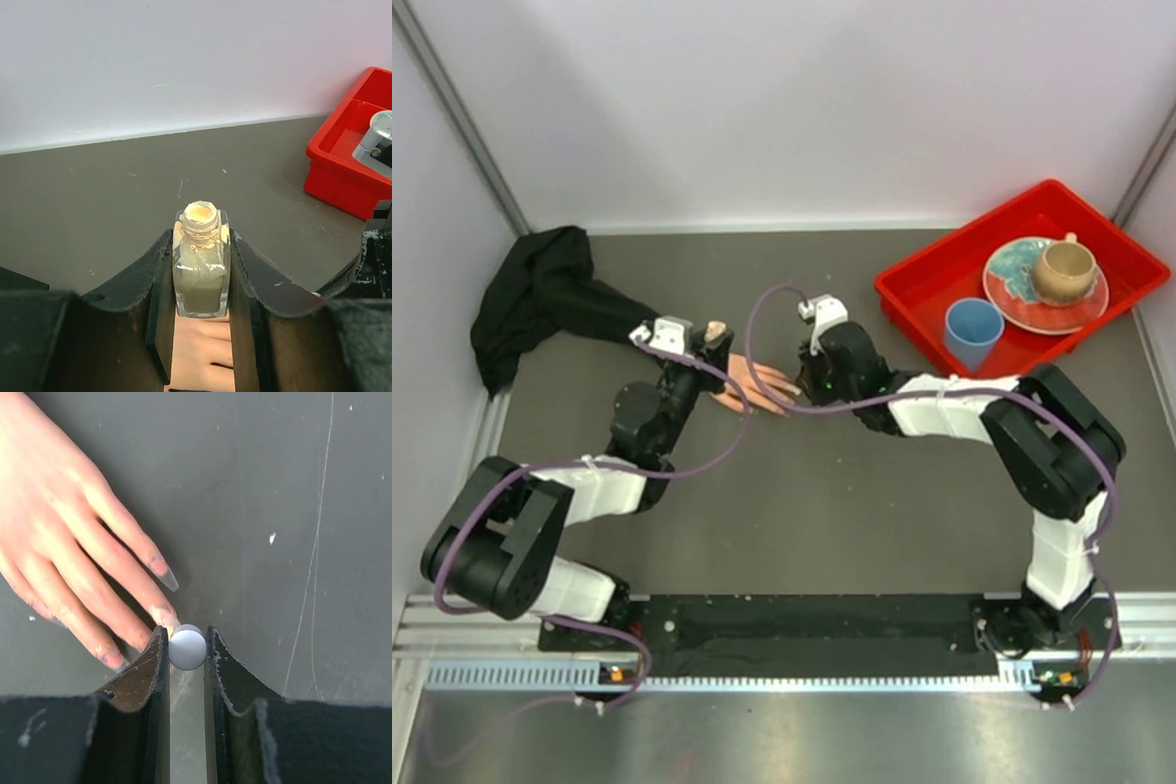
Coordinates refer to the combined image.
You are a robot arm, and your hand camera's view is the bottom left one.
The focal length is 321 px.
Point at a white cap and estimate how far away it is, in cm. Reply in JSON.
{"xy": [187, 648], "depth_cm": 12.2}
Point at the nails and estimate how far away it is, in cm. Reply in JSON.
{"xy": [169, 580], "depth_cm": 17.3}
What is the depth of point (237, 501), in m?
0.192
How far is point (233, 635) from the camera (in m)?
0.185
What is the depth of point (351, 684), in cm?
17.1
